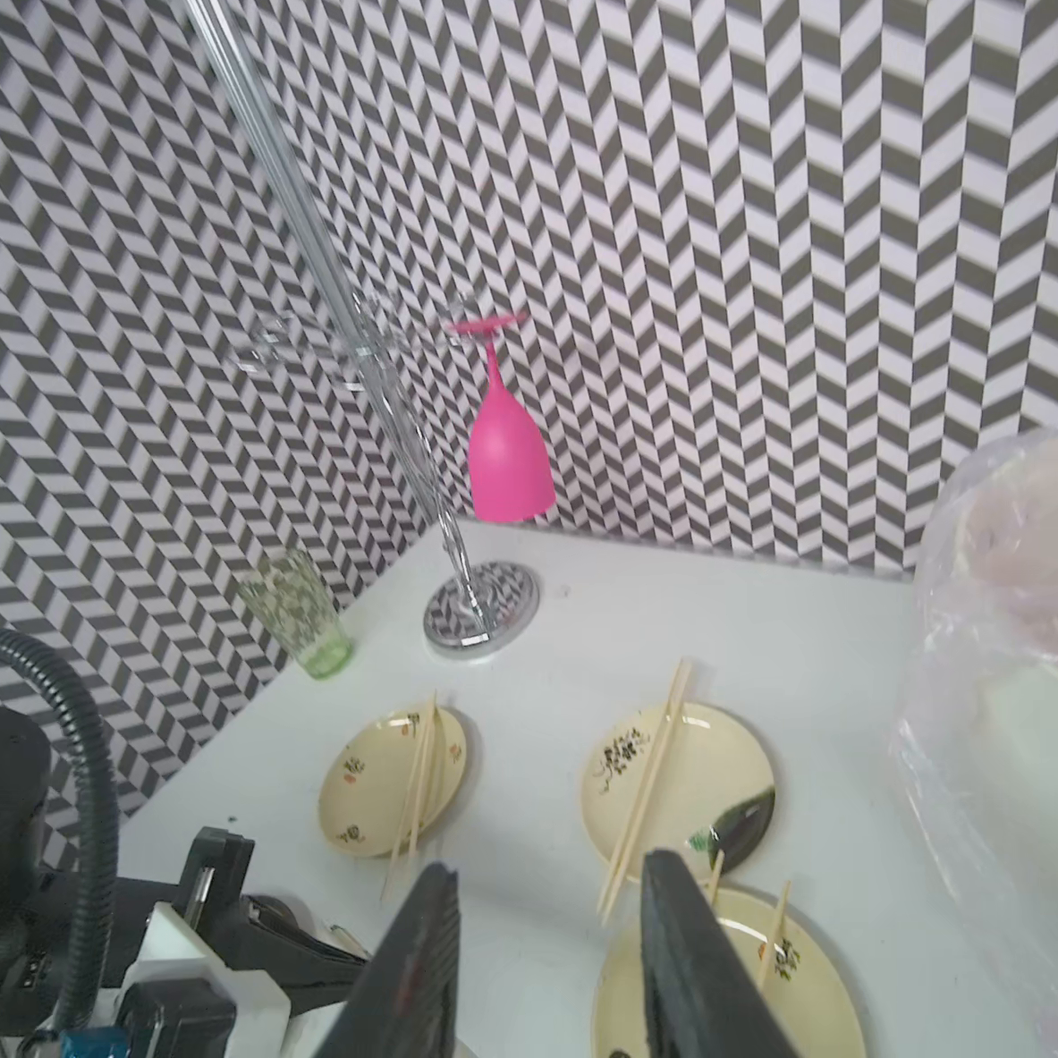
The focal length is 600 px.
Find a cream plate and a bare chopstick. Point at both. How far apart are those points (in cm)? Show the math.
Cream plate: at (363, 787), depth ≈ 57.4 cm
Bare chopstick: at (679, 680), depth ≈ 55.8 cm
Offset in the image plane ≈ 31.4 cm
Depth offset = 57.4 − 55.8 = 1.6 cm
Total distance = √(offset in the image plane² + depth offset²) = √(31.4² + 1.6²) = 31.4 cm
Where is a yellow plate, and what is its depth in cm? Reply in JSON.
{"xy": [715, 773], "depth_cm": 48.1}
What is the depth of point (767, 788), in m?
0.456
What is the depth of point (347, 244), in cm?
76.1
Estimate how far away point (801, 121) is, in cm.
41.9
